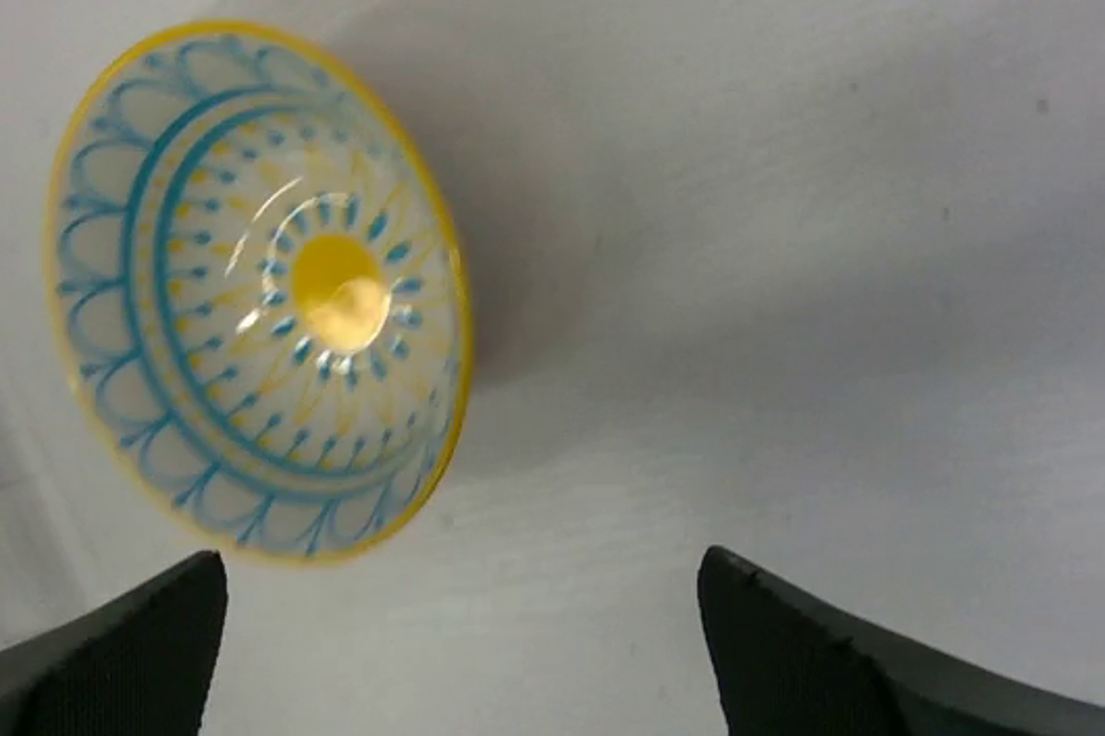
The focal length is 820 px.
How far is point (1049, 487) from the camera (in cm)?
17.1
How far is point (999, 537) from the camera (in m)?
0.178
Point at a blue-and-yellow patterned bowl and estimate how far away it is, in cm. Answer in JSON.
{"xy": [265, 285], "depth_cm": 23.0}
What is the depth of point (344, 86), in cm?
15.8
